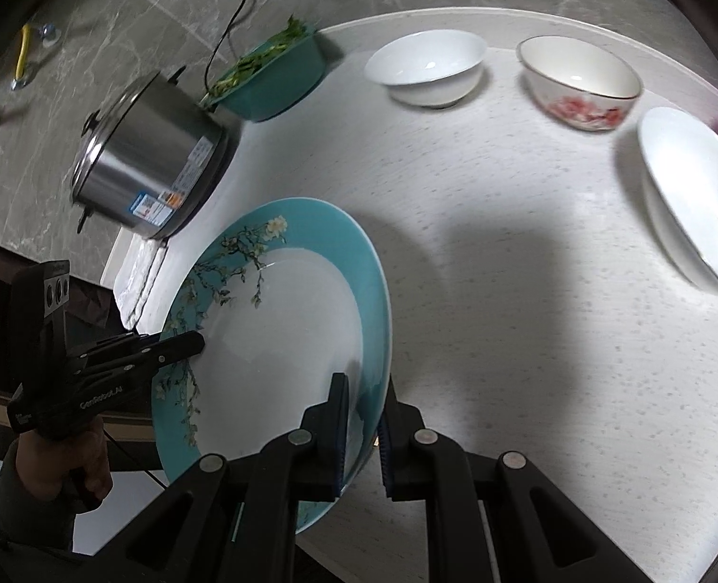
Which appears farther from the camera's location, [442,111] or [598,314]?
[442,111]

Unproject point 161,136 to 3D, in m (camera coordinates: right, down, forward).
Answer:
(-0.256, -0.207, 0.272)

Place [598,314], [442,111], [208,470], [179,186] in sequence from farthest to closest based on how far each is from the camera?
[179,186], [442,111], [598,314], [208,470]

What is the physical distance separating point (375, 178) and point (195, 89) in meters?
0.53

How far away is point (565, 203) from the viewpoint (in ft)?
0.53

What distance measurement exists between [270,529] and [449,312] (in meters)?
0.16

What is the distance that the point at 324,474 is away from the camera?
2.70 inches

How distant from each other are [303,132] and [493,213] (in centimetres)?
25.5

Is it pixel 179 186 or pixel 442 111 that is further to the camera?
pixel 179 186

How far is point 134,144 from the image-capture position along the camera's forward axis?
246 mm

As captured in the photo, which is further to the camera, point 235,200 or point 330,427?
point 235,200

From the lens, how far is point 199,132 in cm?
31.9

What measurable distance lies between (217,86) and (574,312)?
1.821ft

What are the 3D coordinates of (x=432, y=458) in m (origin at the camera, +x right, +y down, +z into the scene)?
(0.020, 0.045, 0.068)

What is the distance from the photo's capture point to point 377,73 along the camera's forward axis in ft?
0.70

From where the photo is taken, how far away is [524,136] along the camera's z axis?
0.19m

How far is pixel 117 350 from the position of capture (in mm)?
187

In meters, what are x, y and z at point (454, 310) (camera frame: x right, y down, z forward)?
(0.061, 0.012, 0.179)

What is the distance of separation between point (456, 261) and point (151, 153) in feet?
1.24

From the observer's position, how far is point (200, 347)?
219 millimetres

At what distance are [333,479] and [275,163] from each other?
34.3cm

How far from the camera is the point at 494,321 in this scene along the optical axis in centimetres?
16.5

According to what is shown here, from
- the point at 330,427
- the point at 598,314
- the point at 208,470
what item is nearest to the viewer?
the point at 208,470
